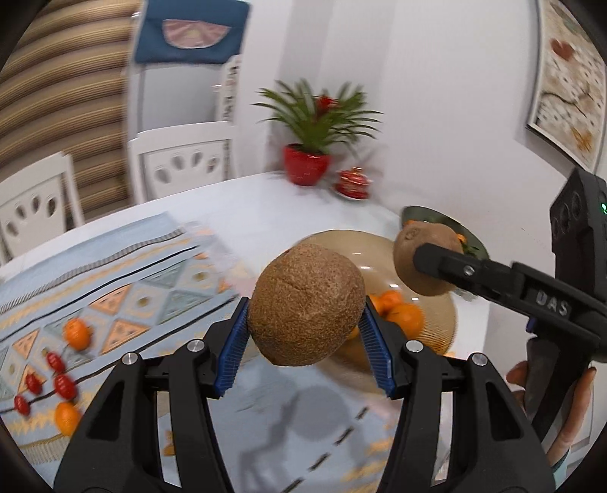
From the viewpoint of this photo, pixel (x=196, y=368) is 65 mm away.
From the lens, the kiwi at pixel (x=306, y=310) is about 88 mm away.
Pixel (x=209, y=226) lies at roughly 466 mm from the camera.
